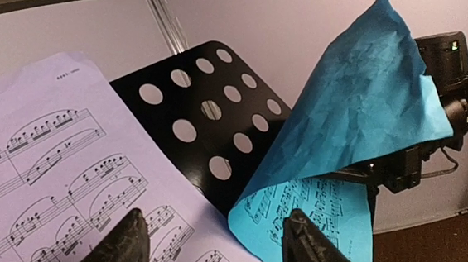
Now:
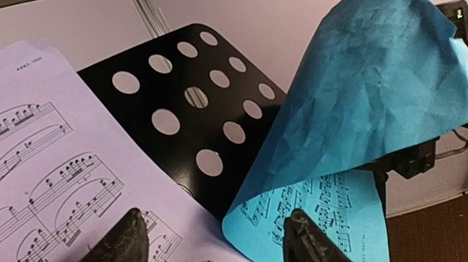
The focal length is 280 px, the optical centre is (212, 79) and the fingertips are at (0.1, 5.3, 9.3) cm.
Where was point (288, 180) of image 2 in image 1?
[280, 180]
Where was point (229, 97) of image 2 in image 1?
[240, 110]
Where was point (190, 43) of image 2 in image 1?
[208, 59]
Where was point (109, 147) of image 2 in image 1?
[137, 150]
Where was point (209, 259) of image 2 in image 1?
[216, 249]
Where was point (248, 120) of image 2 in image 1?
[255, 132]
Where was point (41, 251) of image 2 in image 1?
[77, 235]
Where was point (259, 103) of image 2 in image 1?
[266, 117]
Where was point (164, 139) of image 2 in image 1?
[182, 145]
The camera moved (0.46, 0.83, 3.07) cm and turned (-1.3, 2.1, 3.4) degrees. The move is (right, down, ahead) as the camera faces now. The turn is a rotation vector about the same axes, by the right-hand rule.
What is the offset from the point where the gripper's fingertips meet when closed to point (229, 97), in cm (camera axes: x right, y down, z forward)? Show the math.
Same point in image 1: (240, 110)
Lens distortion: small
Corrected for the turn = (240, 110) rotated by (1.3, -2.1, -3.4) degrees = (231, 102)
Parallax in y = 102 − 97 = 5 px, too small to triangulate
Depth by eye ≈ 25.6 cm
Right of the camera = (x − centre x) × depth ÷ focal length = (229 − 212) × 25.6 ÷ 280 = 1.6 cm
Down from the camera = (y − centre y) × depth ÷ focal length = (97 − 79) × 25.6 ÷ 280 = 1.6 cm
From the fingertips = (right, down, depth) − fingertips = (1.6, 1.6, 25.6) − (0.1, 5.3, 9.3) = (1.5, -3.7, 16.3) cm
Would closing now pinch that exact spot? no
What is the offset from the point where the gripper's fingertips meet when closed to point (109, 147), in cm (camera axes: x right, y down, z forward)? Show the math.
Same point in image 1: (137, 150)
Lens distortion: too large to triangulate
Depth by eye ≈ 15.9 cm
Right of the camera ≈ -6.2 cm
Down from the camera ≈ 4.1 cm
From the fingertips = (right, down, depth) − fingertips = (-6.2, 4.1, 15.9) − (0.1, 5.3, 9.3) = (-6.3, -1.2, 6.6) cm
Would closing now pinch that exact spot? no
